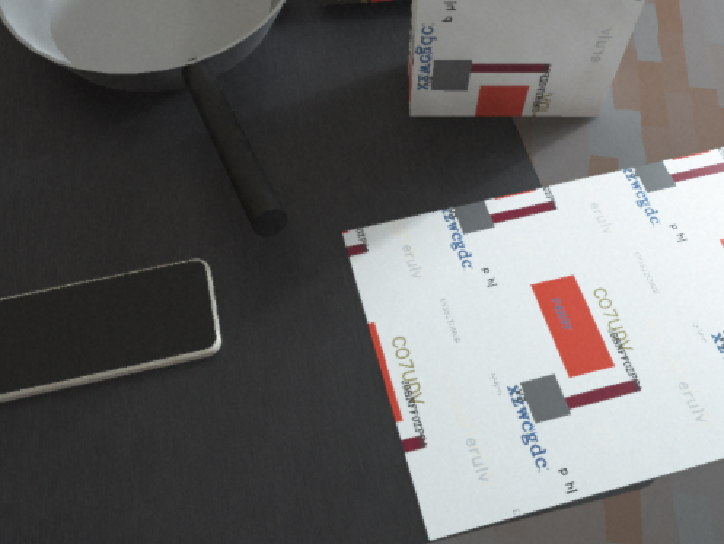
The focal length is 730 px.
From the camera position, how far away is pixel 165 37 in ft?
1.96

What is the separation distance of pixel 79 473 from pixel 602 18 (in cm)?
43.1

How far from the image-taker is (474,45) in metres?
0.50

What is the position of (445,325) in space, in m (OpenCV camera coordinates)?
(0.054, 0.035, 0.474)

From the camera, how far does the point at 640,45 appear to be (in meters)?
0.59

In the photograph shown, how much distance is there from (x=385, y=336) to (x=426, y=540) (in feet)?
0.41

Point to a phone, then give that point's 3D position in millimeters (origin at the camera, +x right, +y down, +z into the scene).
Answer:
(99, 330), at (-166, 37, 467)

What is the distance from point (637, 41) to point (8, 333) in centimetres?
52.2

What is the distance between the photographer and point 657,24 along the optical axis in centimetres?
60.5

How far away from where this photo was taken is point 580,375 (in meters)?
0.46

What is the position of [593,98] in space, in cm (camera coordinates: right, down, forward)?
(17.2, -12.9, 53.9)

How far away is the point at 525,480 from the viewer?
426 mm

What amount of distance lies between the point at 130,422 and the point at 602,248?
1.078ft

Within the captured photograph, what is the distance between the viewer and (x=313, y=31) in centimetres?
60.5

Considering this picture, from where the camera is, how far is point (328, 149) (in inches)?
21.47

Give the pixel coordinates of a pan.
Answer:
(156, 10)
